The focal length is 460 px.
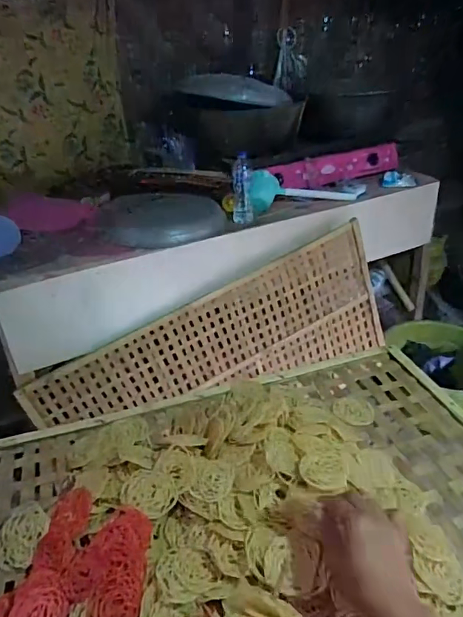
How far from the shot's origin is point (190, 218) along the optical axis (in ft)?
5.13

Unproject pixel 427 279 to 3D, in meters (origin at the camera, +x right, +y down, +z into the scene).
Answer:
(0.947, -0.139, 2.230)

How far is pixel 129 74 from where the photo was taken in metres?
1.94

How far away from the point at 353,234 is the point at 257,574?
53.30 inches

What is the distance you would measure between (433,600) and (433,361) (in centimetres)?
170.3

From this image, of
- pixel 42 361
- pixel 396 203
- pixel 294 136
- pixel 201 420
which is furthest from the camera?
pixel 396 203

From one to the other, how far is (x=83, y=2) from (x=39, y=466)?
171.9 centimetres

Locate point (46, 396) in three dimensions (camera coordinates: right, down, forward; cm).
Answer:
(-56.8, 26.9, 141.6)

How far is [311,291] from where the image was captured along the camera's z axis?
67.23 inches

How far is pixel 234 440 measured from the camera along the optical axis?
70.0 centimetres

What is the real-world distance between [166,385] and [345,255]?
0.80 meters

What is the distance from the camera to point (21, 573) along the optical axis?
0.59 m

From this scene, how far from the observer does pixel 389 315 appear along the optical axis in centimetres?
227.1

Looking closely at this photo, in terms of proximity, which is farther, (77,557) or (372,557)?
(77,557)

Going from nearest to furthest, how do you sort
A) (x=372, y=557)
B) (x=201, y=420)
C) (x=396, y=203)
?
(x=372, y=557), (x=201, y=420), (x=396, y=203)

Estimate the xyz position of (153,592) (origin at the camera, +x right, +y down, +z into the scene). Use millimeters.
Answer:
(-89, 324, 527)

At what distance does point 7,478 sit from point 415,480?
2.023ft

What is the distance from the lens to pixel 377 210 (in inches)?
81.35

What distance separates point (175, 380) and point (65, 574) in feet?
3.37

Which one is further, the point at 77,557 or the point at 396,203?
the point at 396,203

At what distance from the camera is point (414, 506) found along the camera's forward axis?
0.64 m

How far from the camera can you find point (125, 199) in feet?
5.25

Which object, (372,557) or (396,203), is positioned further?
(396,203)
